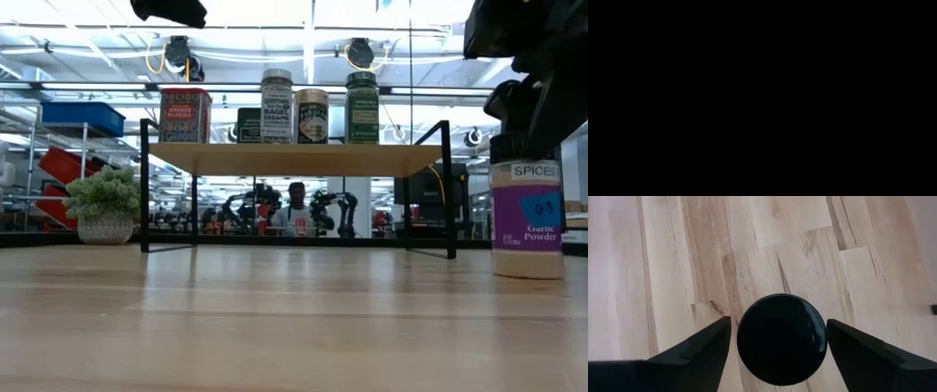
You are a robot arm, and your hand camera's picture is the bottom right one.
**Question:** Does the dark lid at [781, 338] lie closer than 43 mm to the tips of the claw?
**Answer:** yes

